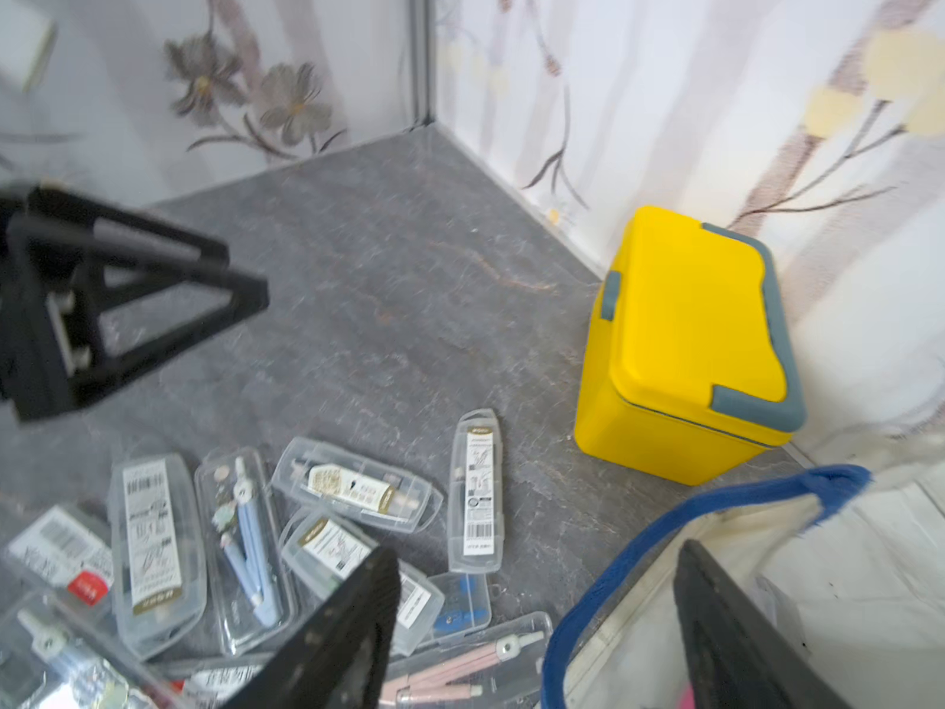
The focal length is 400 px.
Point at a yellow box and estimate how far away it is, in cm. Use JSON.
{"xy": [688, 400], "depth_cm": 30.6}
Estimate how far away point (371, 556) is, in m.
0.091
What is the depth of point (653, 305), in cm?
35.1
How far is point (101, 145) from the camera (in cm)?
47.0
